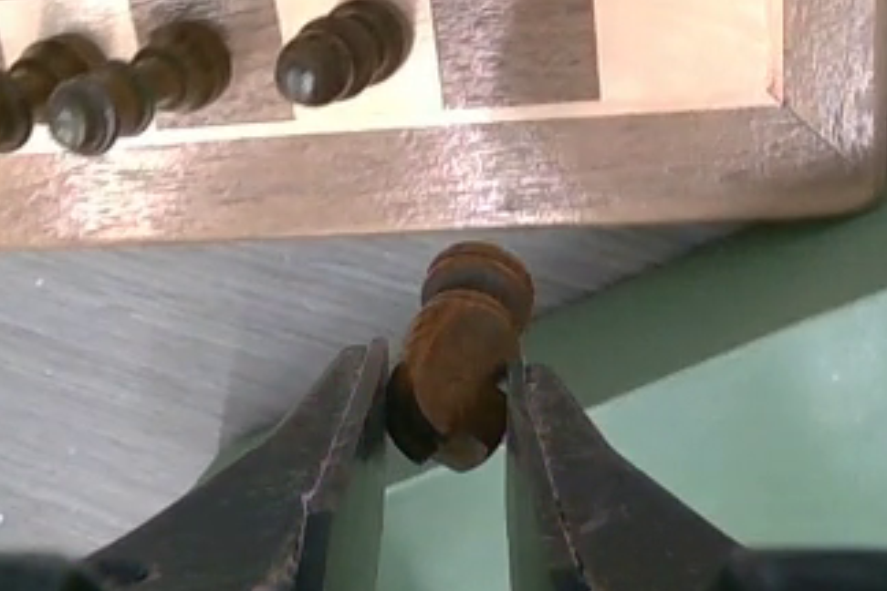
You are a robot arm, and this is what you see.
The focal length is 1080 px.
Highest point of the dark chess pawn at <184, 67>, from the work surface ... 7 cm
